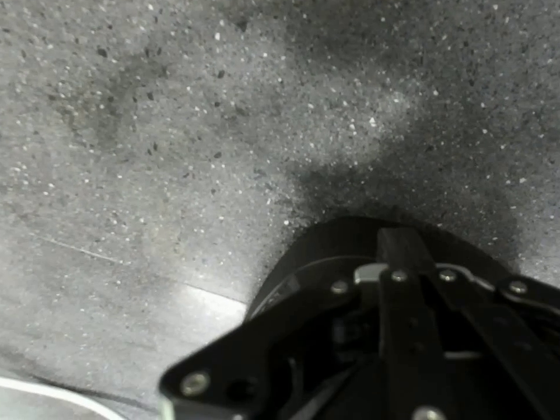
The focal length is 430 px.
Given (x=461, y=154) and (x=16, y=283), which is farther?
(x=16, y=283)

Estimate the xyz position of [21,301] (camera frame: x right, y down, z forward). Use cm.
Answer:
(-20.9, 7.4, 36.8)

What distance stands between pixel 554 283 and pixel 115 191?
0.873ft

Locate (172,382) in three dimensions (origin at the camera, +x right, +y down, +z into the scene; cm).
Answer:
(-2.1, 3.4, 8.7)

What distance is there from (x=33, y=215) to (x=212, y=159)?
14.1cm

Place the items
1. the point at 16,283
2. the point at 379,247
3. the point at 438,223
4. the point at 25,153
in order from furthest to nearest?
the point at 16,283 → the point at 25,153 → the point at 438,223 → the point at 379,247

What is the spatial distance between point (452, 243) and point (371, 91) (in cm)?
10.0

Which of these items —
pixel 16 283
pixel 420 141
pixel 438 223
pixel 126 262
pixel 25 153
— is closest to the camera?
pixel 420 141

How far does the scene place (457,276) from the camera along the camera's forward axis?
0.403 feet

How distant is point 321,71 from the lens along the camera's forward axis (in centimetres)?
19.1

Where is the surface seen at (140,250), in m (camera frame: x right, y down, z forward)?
(-0.092, 0.027, 0.294)

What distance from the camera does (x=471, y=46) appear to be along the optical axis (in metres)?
0.17

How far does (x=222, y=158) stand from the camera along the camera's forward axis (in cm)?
23.2

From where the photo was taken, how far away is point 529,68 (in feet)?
0.56

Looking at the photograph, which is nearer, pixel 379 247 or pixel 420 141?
pixel 379 247

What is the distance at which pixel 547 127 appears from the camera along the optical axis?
7.31 inches

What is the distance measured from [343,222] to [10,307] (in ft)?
1.00

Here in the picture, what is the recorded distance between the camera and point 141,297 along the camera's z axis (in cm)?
33.0

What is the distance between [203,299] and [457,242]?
0.595 ft

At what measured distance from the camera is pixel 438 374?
77 mm

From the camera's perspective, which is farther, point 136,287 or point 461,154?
point 136,287

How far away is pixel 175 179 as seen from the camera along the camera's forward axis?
0.25 metres

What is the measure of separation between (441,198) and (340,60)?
9.0 centimetres
